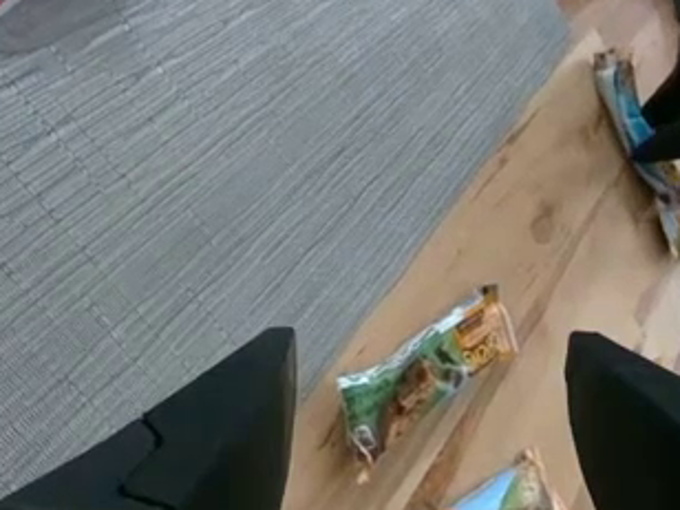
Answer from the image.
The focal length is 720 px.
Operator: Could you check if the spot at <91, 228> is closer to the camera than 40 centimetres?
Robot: Yes
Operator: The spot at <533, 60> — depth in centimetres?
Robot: Approx. 47.6 centimetres
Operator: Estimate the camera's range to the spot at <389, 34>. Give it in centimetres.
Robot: Approx. 38.7 centimetres
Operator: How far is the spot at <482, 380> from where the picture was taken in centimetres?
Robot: Approx. 36.8 centimetres
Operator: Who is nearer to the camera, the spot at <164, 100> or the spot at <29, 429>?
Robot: The spot at <29, 429>
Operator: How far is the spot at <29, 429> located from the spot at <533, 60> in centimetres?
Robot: Approx. 38.5 centimetres
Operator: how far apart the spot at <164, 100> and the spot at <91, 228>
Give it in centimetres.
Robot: Approx. 6.3 centimetres
